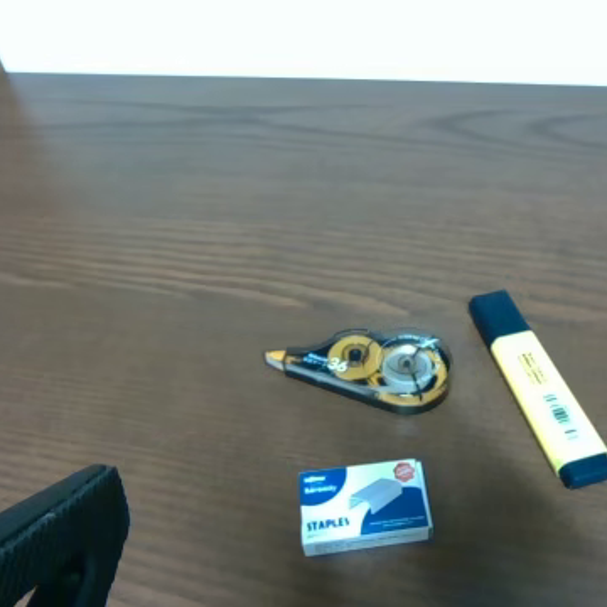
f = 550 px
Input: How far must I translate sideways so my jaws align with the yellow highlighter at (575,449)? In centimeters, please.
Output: Right 9 centimetres
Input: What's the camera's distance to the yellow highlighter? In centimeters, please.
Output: ~24 centimetres
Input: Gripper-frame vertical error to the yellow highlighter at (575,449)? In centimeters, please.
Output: Down 9 centimetres
